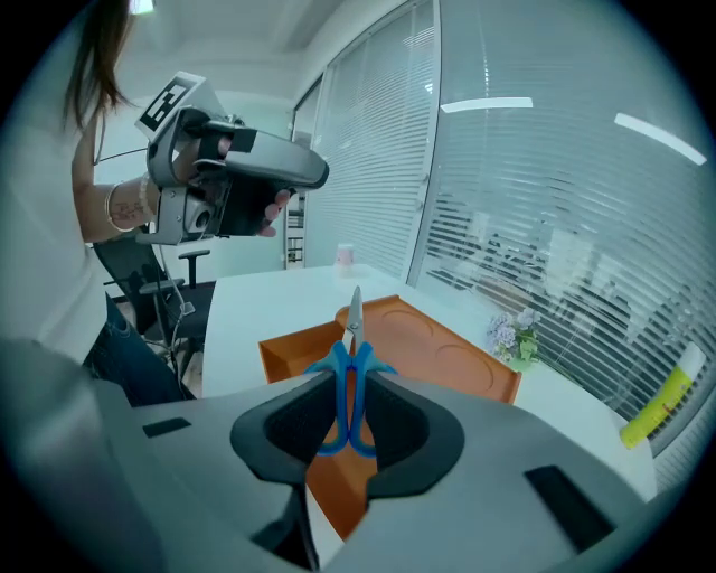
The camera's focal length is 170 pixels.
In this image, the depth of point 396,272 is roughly 25.3 in.
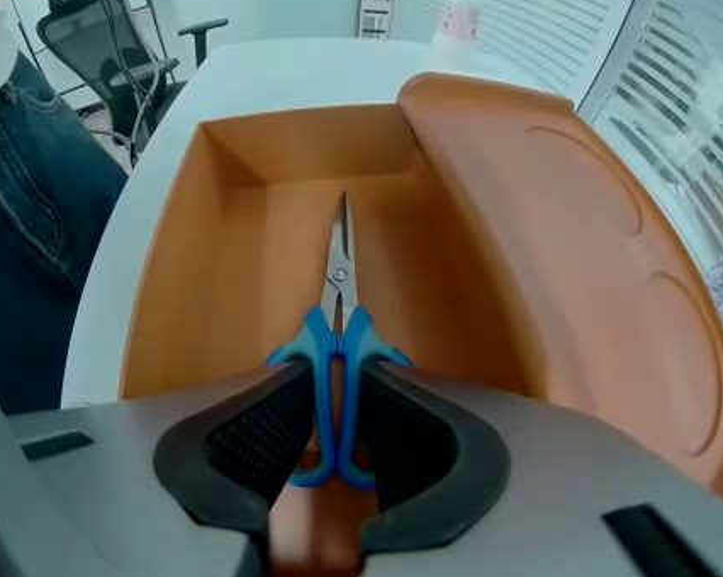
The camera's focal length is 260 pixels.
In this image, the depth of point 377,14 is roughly 40.3 in.
